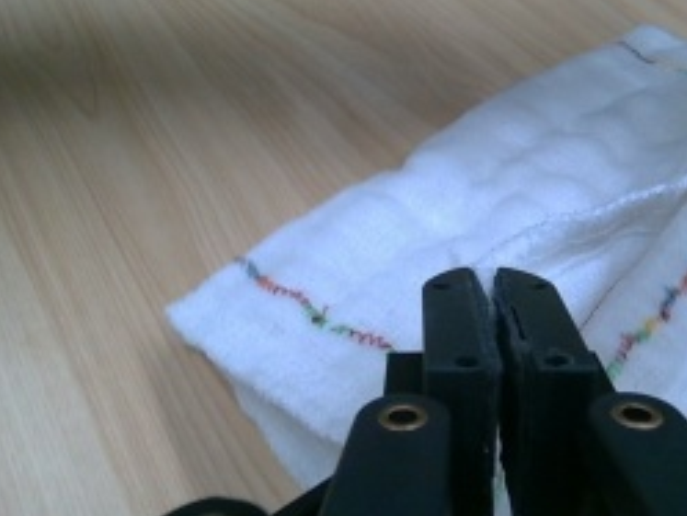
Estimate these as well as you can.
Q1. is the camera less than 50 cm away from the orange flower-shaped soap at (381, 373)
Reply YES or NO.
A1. I can't answer that: there isn't an orange flower-shaped soap in the photo.

Q2. Tell me the distance from the viewpoint to the point at (580, 387). Measure in centimetres. Answer in a sentence.
A2. In camera coordinates, the point at (580, 387) has a depth of 7.3 cm.

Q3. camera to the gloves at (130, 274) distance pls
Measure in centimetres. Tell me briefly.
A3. I can't tell, because I don't see any gloves.

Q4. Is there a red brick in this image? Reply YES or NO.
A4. NO

Q5. Find the towel. Give the pixel, then the depth in centimetres.
A5. (514, 194), 22.4 cm

Q6. I need to know which is nearer the camera, the point at (310, 216) or the point at (514, 70). Answer in a sentence.
A6. In the comparison between the point at (310, 216) and the point at (514, 70), the closer to the camera is the point at (310, 216).

